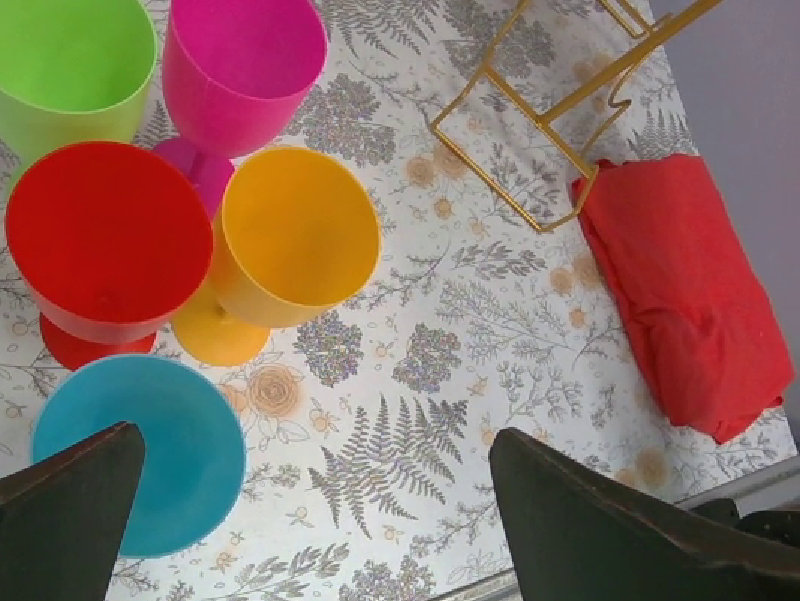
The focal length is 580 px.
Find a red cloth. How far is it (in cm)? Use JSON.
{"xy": [704, 336], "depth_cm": 58.7}
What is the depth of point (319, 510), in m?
0.429
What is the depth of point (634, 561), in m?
0.084
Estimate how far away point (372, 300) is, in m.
0.483
